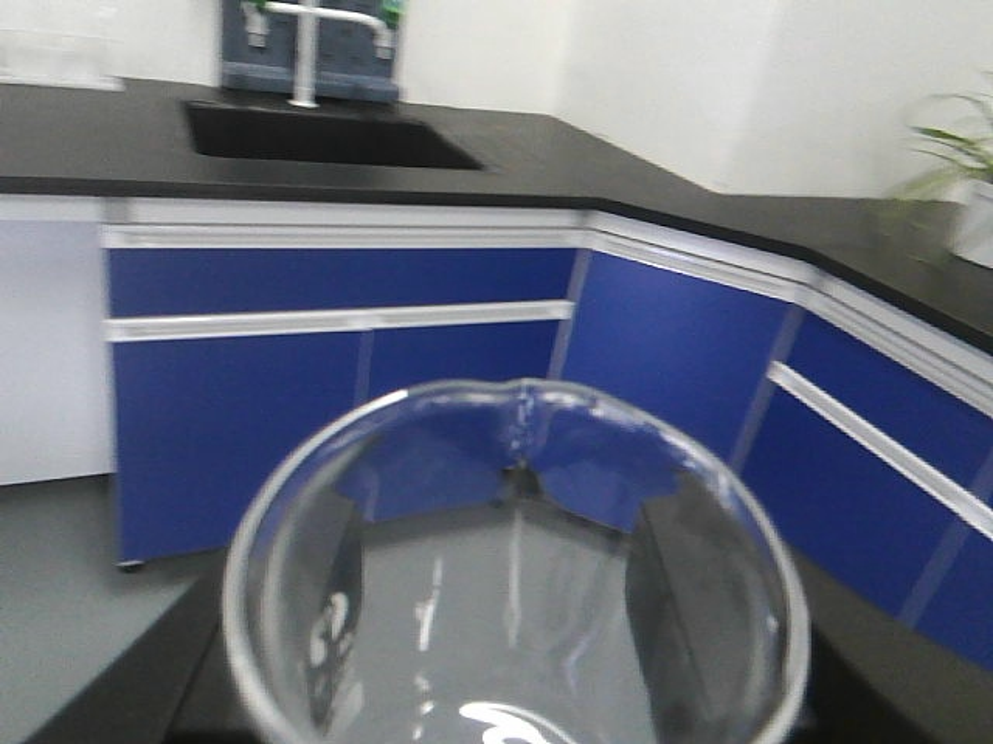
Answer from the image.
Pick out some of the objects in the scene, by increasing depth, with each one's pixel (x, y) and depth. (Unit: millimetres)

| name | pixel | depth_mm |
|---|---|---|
| blue kitchen cabinet | [941, 428] | 1074 |
| blue kitchen cabinet | [180, 281] | 1145 |
| blue kitchen cabinet | [837, 502] | 1243 |
| blue kitchen cabinet | [202, 423] | 1266 |
| blue kitchen cabinet | [401, 358] | 1372 |
| blue kitchen cabinet | [692, 352] | 1392 |
| white faucet | [385, 42] | 1505 |
| black sink | [225, 130] | 1547 |

